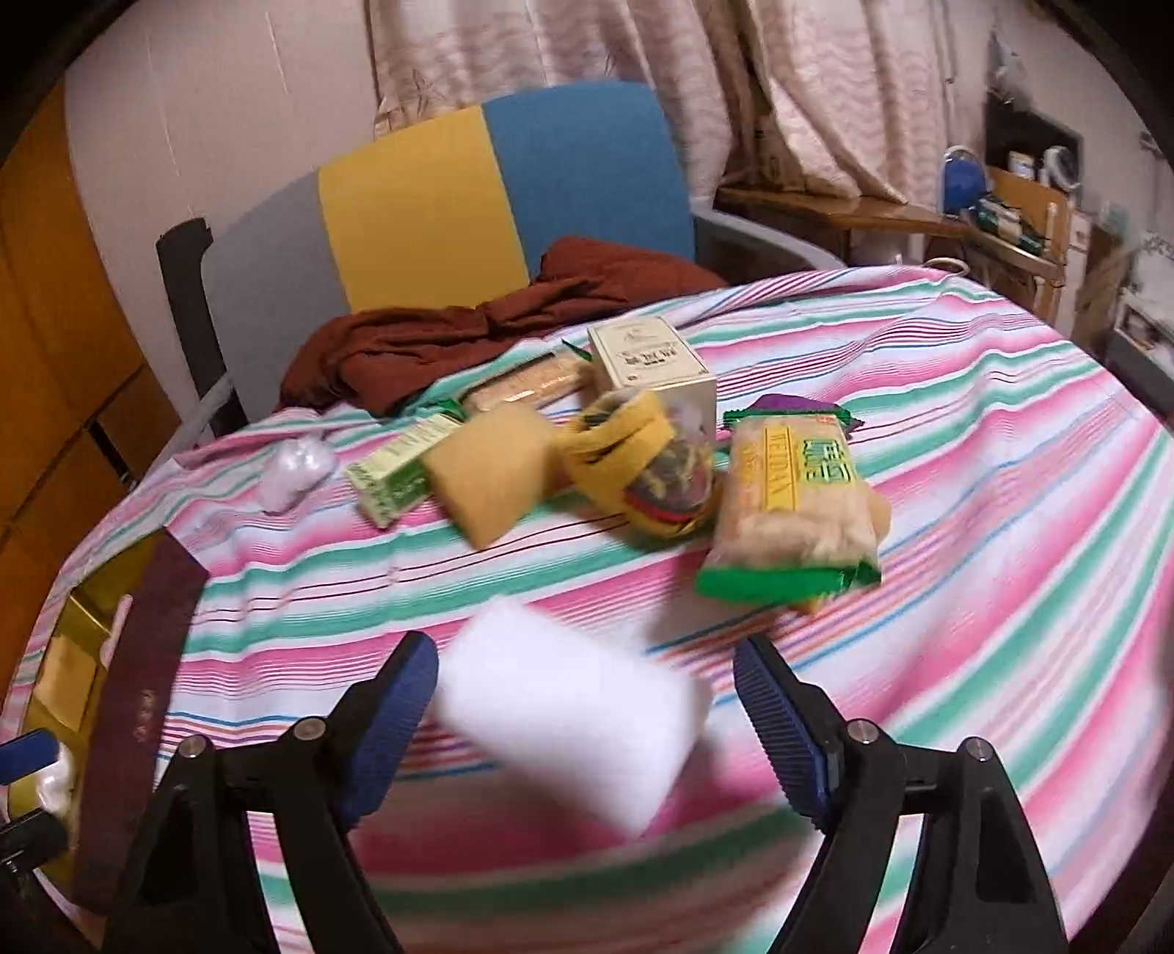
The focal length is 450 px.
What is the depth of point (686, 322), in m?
0.353
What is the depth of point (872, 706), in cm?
13.0
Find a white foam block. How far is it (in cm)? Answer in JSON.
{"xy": [588, 720], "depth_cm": 12.7}
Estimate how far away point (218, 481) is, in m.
0.350
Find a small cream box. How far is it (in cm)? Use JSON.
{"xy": [642, 349], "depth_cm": 24.3}
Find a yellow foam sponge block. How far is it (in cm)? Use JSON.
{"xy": [491, 472], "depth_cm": 21.8}
